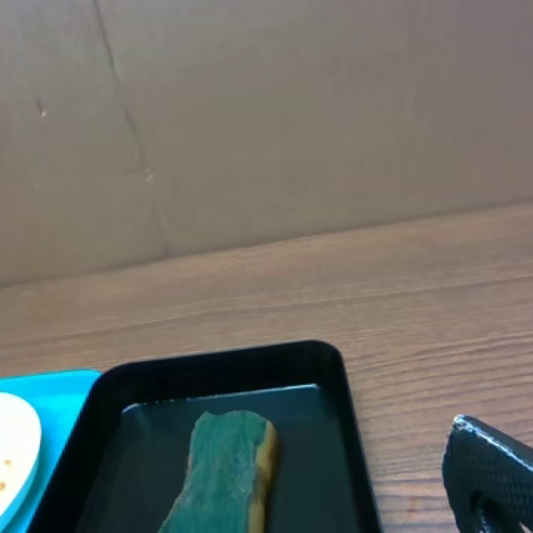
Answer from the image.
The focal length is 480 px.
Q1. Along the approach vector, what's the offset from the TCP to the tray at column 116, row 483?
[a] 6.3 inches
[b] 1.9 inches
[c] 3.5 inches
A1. [a]

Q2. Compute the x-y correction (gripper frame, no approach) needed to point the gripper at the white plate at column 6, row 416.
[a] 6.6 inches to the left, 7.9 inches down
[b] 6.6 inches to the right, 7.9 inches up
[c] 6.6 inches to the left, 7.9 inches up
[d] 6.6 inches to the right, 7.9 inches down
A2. [a]

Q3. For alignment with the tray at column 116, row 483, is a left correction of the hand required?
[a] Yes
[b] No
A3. [a]

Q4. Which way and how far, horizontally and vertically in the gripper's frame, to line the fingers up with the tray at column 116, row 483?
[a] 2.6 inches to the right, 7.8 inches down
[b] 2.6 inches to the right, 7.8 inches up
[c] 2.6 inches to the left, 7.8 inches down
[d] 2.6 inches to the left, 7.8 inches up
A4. [c]

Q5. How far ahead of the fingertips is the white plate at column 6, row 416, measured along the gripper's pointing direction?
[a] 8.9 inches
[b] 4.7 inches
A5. [a]

